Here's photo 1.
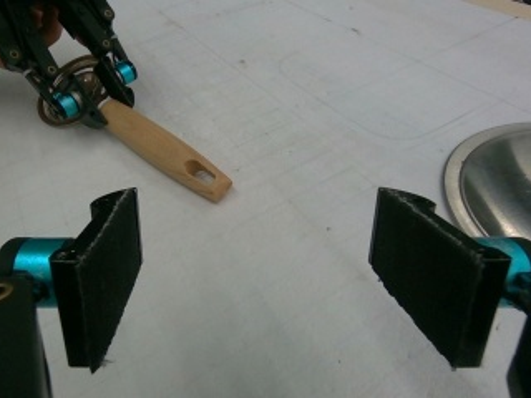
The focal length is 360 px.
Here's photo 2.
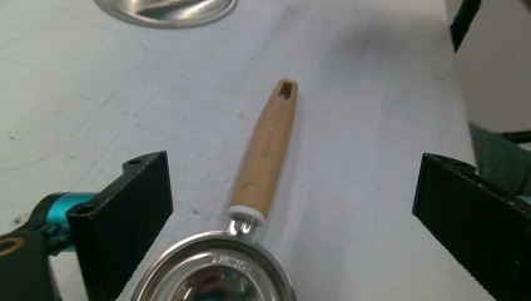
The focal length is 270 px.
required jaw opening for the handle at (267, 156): 2.4 centimetres
